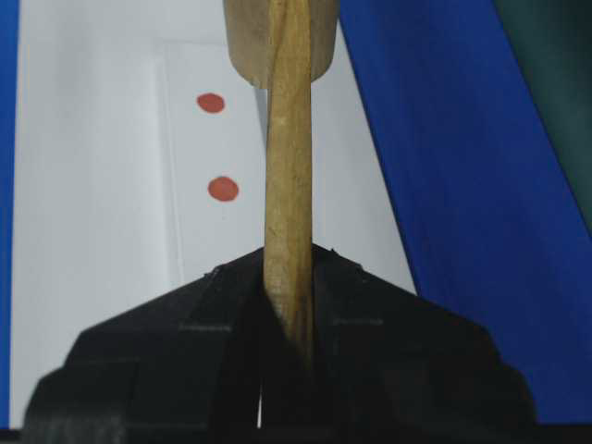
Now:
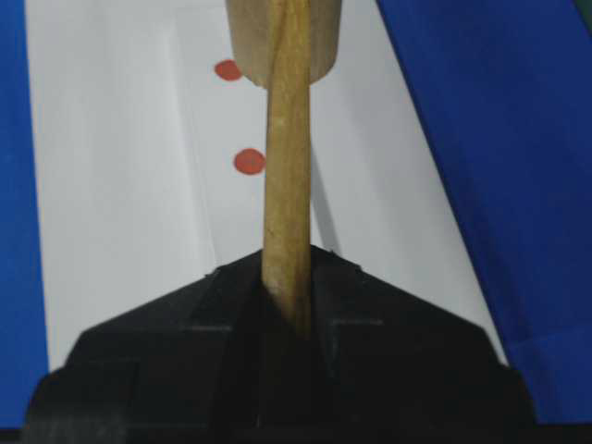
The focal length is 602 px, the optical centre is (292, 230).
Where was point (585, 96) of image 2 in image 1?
[530, 161]
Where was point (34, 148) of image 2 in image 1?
[15, 157]
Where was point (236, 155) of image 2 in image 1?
[211, 182]
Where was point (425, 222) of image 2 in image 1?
[381, 261]
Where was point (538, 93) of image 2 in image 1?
[489, 155]
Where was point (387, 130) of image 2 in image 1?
[352, 174]
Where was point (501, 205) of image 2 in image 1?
[451, 252]
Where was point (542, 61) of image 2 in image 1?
[494, 126]
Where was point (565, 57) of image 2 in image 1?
[514, 125]
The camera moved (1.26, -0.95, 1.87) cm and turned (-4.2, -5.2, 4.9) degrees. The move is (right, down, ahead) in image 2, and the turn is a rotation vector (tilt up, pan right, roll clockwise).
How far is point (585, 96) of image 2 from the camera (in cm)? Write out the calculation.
Match in image 1: (530, 161)
Lens distortion: small
Without the rotation = (530, 161) rotated by (4.2, 5.2, -4.9) degrees = (590, 88)
Shift in y = 88 − 96 = -8 px, too small to triangulate
Depth ≈ 40.3 cm
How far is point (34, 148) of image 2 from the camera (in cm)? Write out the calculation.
Match in image 1: (15, 157)
Lens distortion: small
Without the rotation = (15, 157) rotated by (4.2, 5.2, -4.9) degrees = (69, 136)
Shift in x = 69 − 34 = 35 px
Pixels from centre = 69 − 292 = -223 px
Depth = (focal length × move right − pixels from centre × move ahead) / shift = (602 × 1.26 − (-223) × 1.87) / 35 = (758.52 − (-417.01)) / 35 = 1175.53 / 35 = 33.6 cm
